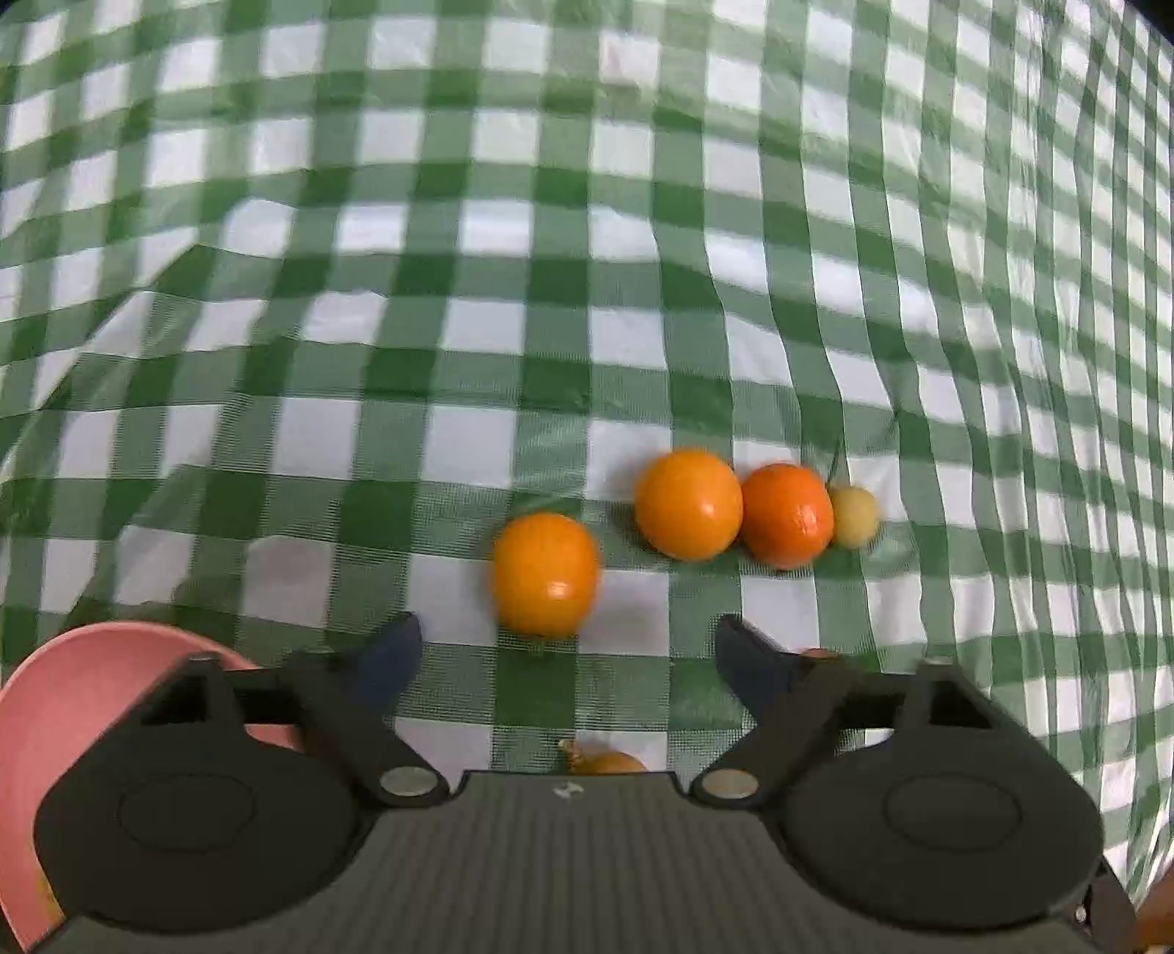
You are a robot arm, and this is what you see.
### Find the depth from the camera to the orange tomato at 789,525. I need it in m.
0.179 m

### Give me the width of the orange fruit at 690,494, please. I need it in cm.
3.7 cm

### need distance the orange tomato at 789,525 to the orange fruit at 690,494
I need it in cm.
3.8 cm

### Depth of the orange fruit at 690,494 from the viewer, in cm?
17.6 cm

